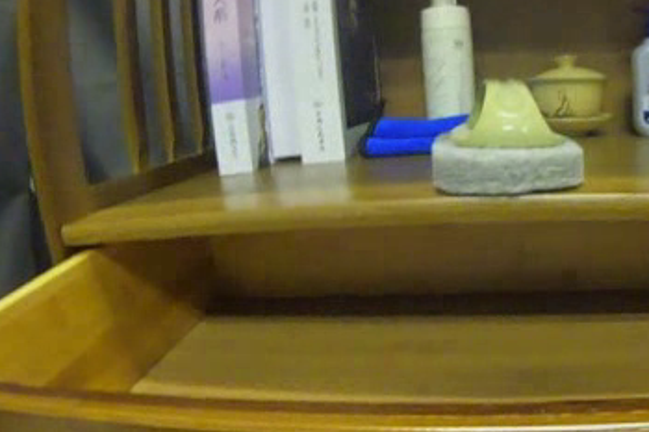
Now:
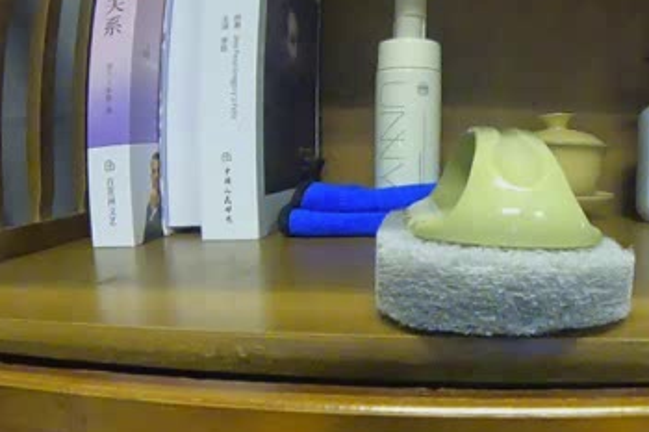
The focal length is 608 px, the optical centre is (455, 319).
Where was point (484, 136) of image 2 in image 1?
[491, 84]
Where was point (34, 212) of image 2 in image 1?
[167, 155]
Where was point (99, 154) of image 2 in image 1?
[220, 109]
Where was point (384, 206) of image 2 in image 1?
[435, 131]
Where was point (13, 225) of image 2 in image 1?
[154, 166]
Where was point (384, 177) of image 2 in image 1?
[434, 111]
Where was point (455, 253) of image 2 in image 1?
[475, 151]
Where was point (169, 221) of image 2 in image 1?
[274, 153]
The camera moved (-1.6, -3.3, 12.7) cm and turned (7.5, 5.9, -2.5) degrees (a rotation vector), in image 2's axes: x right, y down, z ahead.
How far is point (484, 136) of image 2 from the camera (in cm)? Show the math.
In image 1: (491, 84)
Lens distortion: too large to triangulate
Depth ≈ 16.8 cm
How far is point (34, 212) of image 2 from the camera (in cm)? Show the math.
In image 1: (167, 155)
Lens distortion: too large to triangulate
Depth ≈ 28.9 cm
